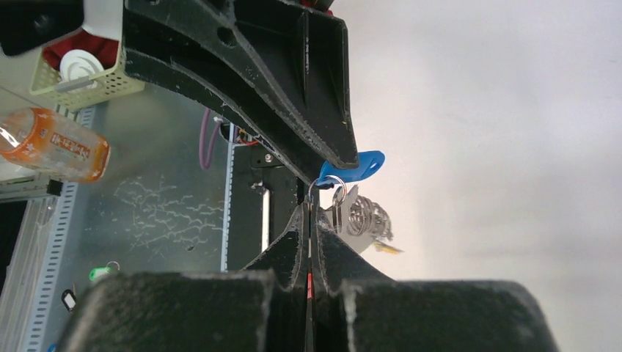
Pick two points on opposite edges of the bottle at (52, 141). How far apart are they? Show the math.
Real size ≈ 10.2 cm
Opposite edges: (43, 172), (61, 115)
Size in pixels = sqrt((61 - 43)^2 + (172 - 115)^2) = 60 px
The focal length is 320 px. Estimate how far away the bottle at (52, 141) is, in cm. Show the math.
Distance from the camera = focal length * real size / size in pixels = 320 * 10.2 / 60 = 54.4 cm
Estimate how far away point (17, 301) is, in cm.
58.0
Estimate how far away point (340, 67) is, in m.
0.165
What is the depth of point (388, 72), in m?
0.547
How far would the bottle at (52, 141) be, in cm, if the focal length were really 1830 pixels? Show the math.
Distance from the camera = focal length * real size / size in pixels = 1830 * 10.2 / 60 = 311.1 cm
